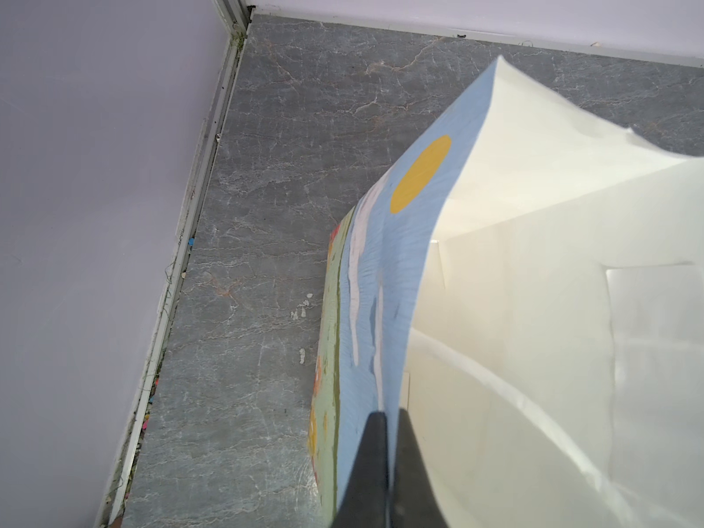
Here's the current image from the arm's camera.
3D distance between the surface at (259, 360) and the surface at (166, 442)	0.131 meters
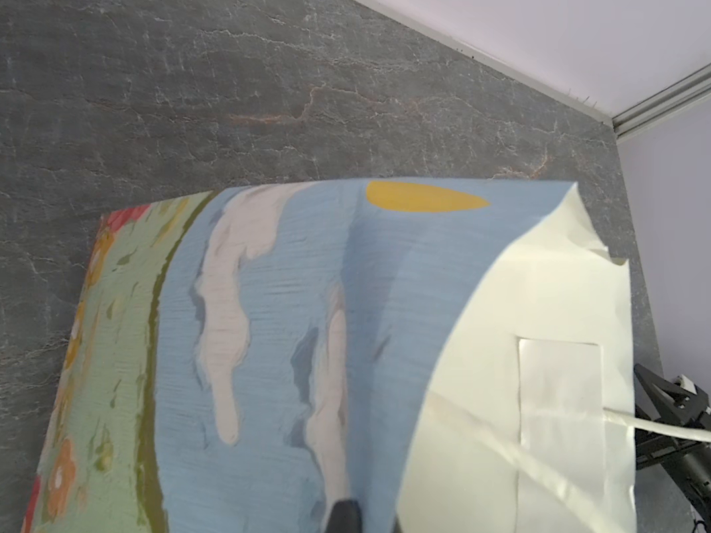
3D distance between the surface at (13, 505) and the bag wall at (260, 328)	0.265 meters
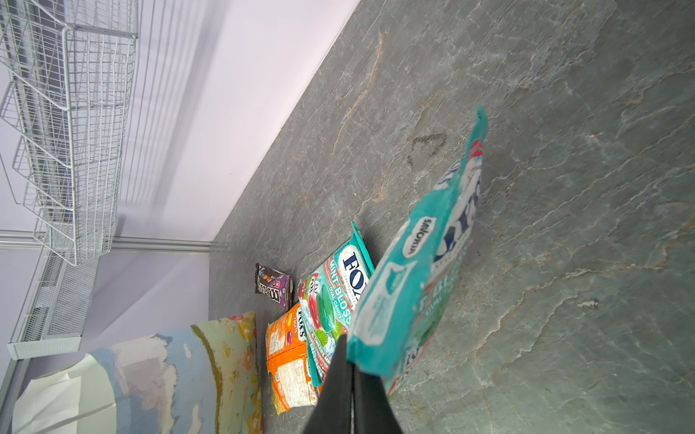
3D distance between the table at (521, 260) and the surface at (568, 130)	0.097 meters
